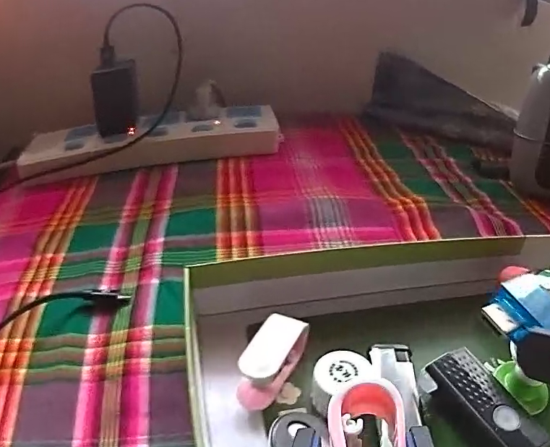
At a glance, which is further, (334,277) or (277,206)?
(277,206)

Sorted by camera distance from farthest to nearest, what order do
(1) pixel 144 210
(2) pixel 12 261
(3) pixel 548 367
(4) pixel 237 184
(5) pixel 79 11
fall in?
(5) pixel 79 11, (4) pixel 237 184, (1) pixel 144 210, (2) pixel 12 261, (3) pixel 548 367

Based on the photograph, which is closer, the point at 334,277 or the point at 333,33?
the point at 334,277

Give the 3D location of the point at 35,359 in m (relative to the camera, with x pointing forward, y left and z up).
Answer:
(0.213, 0.136, -0.065)

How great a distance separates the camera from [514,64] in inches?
18.90

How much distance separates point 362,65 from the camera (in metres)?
0.48

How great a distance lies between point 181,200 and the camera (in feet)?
1.13

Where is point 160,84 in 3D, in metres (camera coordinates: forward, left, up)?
(0.473, 0.130, 0.158)

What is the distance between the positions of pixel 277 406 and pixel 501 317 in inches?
4.14

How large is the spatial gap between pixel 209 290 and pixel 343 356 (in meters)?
0.08

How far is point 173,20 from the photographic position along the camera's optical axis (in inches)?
17.07

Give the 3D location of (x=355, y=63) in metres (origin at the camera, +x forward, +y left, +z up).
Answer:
(0.483, -0.084, 0.186)

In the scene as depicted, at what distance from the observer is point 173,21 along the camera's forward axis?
430mm

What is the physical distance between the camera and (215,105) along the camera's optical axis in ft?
1.45

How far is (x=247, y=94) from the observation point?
492mm

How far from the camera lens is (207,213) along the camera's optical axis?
321mm

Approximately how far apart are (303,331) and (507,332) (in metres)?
0.10

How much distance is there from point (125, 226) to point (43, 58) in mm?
274

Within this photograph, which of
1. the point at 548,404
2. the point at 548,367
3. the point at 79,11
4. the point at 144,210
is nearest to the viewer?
the point at 548,367

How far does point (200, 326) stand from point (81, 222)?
158 millimetres

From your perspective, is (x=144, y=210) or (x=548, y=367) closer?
(x=548, y=367)

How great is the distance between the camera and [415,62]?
1.508ft

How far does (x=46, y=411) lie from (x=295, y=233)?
0.626 feet
